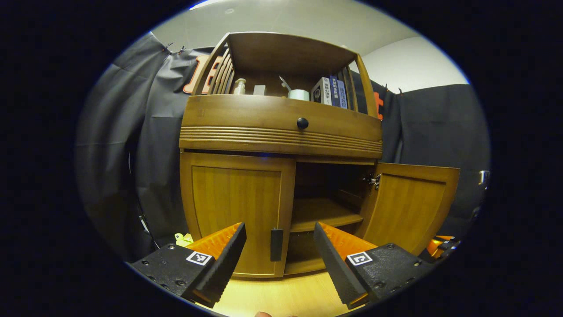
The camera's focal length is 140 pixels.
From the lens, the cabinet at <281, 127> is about 11 inches away.
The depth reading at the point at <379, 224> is 11 inches.
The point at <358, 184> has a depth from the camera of 16 inches.
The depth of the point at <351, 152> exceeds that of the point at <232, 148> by 2 inches.
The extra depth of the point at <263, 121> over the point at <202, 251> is 8 inches.
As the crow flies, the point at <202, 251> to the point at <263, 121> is 11 inches.
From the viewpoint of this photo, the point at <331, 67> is 20 inches away.
